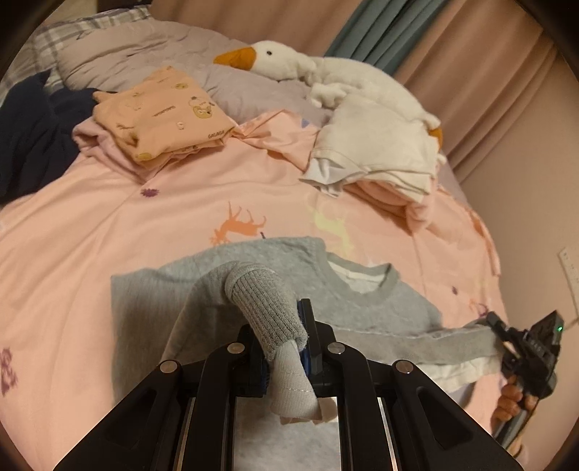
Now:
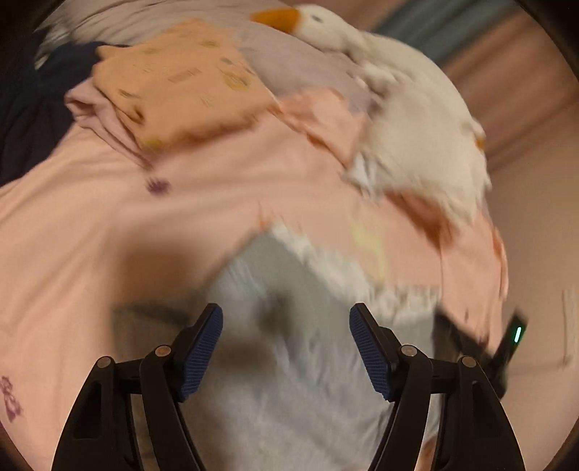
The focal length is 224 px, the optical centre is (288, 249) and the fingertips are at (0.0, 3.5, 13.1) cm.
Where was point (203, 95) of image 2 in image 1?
[179, 123]
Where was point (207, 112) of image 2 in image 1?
[183, 135]
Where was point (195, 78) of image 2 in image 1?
[172, 112]
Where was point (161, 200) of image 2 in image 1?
[153, 200]
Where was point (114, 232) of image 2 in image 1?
[115, 224]
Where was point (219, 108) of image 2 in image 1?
[192, 132]
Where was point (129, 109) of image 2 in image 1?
[126, 136]
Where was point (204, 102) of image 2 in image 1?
[180, 128]
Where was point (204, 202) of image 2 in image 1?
[185, 201]
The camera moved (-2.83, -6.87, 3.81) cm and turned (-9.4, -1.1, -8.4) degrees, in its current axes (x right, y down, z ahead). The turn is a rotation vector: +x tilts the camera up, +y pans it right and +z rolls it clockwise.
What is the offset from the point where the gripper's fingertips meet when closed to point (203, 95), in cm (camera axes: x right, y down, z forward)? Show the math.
In image 1: (179, 123)
Lens distortion: too large to triangulate
Depth by eye: about 15.5 cm
Right of the camera: about -7.6 cm
Down from the camera: about -13.7 cm
From the fingertips = (right, down, depth) - fingertips = (-7.6, -13.7, 15.5) - (0.0, 3.5, 13.1) = (-7.6, -17.2, 2.4) cm
Between the fingers? no
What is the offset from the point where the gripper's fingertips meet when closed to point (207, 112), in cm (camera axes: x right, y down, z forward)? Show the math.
In image 1: (183, 135)
Lens distortion: too large to triangulate
Depth by eye: about 16.1 cm
Right of the camera: about -7.2 cm
Down from the camera: about -12.0 cm
From the fingertips = (right, down, depth) - fingertips = (-7.2, -12.0, 16.1) - (0.0, 3.5, 13.1) = (-7.2, -15.5, 3.0) cm
Between the fingers? no
